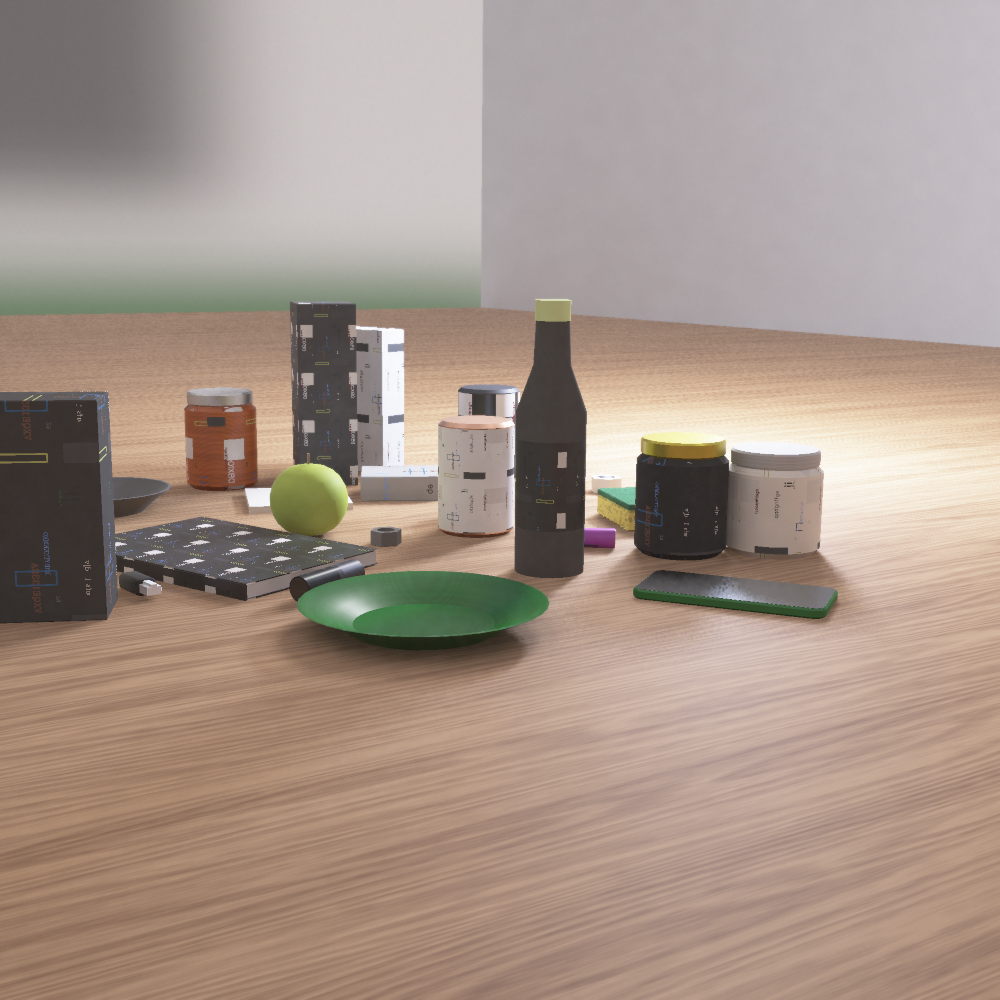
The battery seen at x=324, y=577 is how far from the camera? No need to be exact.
Roughly 1028mm.
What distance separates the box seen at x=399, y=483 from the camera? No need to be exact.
Roughly 1431mm.
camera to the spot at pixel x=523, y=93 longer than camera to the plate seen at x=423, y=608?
Yep.
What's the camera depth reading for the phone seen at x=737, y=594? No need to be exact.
Roughly 1022mm.
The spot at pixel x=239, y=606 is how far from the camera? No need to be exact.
Roughly 1005mm.
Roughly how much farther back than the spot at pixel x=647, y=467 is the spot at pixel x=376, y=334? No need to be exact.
Roughly 408mm.
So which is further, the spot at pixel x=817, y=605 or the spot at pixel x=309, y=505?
The spot at pixel x=309, y=505.
